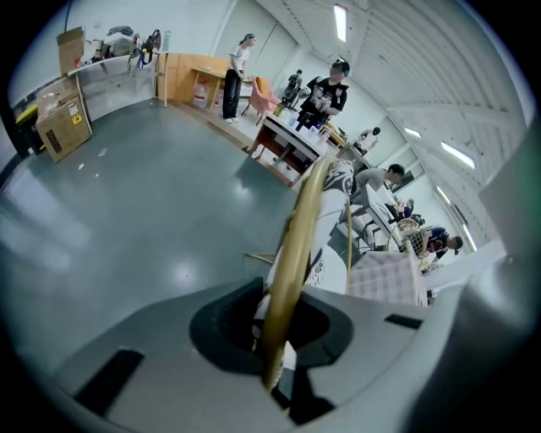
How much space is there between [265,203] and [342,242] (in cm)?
100.1

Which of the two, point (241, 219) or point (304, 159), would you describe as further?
point (304, 159)

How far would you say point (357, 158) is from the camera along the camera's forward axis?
2556 mm

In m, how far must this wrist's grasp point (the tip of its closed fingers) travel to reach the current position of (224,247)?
0.666

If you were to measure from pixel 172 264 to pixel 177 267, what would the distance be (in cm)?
3.2

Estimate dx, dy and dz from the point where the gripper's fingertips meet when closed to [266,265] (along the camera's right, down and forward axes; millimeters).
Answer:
(-13, 253, 664)

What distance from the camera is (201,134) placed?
1.053 m

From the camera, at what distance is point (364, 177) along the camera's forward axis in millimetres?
1616

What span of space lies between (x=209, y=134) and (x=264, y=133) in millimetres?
557

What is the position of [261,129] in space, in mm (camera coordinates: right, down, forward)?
(-52, -771, 1009)

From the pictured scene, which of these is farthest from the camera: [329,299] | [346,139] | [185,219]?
[346,139]

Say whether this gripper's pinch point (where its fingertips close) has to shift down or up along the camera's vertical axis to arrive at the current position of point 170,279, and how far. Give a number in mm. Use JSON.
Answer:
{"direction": "down", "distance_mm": 258}

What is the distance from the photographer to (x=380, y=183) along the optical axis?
1.460 metres

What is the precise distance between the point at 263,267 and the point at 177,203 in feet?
2.172

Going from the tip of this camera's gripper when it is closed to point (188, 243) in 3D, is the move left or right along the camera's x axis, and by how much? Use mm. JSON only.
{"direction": "left", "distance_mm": 436}

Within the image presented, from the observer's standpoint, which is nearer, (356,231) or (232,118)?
(356,231)

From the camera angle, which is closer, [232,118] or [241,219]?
[241,219]

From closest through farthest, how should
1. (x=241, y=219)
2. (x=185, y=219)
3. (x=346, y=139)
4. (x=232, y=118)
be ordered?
1. (x=185, y=219)
2. (x=241, y=219)
3. (x=232, y=118)
4. (x=346, y=139)

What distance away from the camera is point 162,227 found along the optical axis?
0.587 m

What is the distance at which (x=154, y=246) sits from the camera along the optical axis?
1.732 ft

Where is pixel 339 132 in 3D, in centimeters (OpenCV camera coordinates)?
(288.9, -338.7, 420.0)

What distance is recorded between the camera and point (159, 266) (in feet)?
1.647

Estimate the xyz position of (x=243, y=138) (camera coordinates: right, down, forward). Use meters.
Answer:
(-0.317, -1.053, 1.549)

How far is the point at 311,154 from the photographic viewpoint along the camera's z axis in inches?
38.66

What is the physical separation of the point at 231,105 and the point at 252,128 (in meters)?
0.600

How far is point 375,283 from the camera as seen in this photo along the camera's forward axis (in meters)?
0.517

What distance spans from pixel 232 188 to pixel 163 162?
1.833 ft
